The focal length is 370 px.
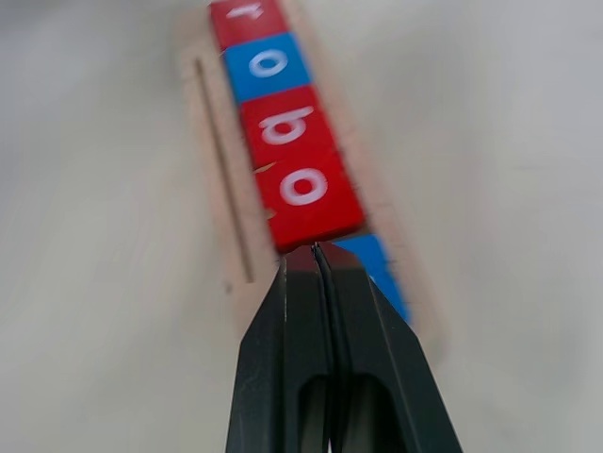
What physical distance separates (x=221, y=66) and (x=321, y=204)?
7.9 cm

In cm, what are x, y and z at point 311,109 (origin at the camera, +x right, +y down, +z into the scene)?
(0.5, -4.2, 13.4)

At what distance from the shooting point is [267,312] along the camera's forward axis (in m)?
0.068

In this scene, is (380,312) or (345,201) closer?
(380,312)

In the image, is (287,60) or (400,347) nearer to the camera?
(400,347)

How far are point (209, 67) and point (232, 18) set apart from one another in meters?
0.026

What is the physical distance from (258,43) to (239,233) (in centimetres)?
8.2

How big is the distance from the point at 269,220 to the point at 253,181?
0.060ft

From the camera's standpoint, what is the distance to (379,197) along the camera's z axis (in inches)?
4.87

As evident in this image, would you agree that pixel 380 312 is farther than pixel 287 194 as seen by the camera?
No

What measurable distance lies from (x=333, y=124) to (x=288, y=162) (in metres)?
0.024

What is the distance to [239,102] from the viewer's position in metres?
0.138

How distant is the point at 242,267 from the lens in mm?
116

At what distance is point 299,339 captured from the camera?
6.1 centimetres

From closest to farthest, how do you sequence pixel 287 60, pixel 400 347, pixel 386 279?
pixel 400 347, pixel 386 279, pixel 287 60

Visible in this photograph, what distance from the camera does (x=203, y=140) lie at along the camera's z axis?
5.52 inches

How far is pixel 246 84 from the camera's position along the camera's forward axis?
141mm

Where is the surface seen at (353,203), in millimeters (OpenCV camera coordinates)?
(18, -7, 117)

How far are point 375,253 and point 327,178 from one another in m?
0.029

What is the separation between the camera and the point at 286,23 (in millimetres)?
156

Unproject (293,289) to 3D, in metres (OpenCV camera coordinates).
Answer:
(-0.001, 0.012, 0.070)

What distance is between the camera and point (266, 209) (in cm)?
11.7

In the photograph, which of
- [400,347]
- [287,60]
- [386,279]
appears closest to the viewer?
[400,347]
